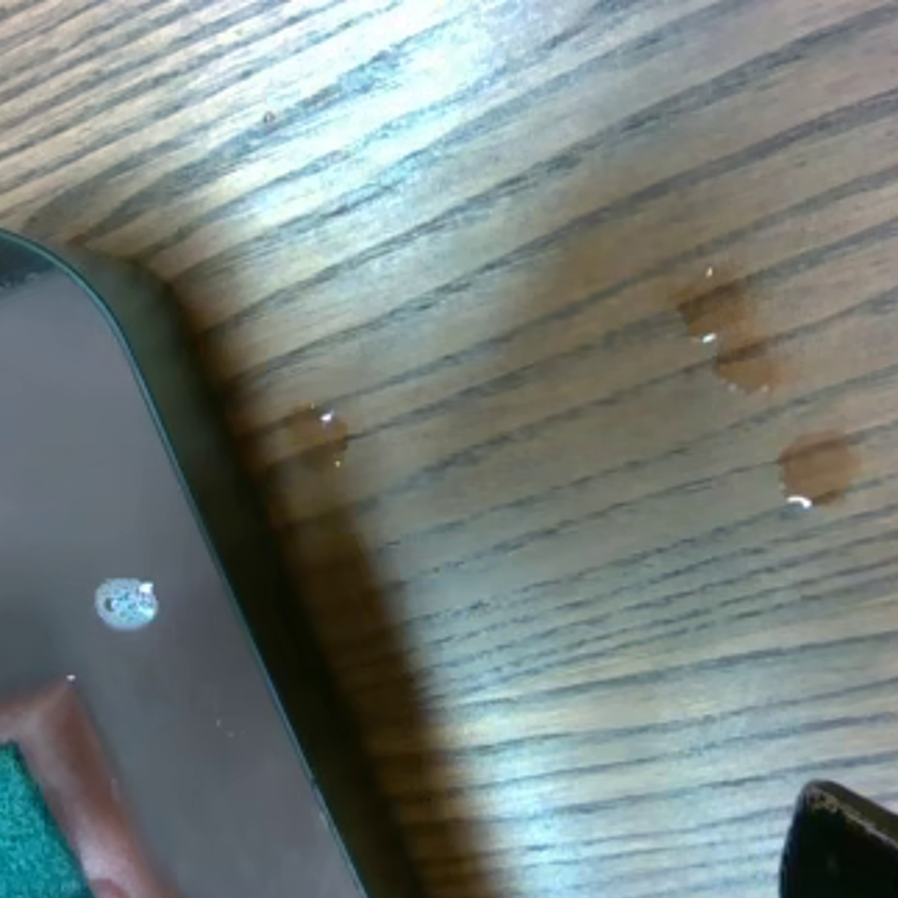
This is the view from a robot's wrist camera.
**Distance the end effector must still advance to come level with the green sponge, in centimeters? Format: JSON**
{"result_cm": 7.3}

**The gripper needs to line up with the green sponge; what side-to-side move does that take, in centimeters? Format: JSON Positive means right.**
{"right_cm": -7.6}

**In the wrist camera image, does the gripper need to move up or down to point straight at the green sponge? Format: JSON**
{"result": "down"}

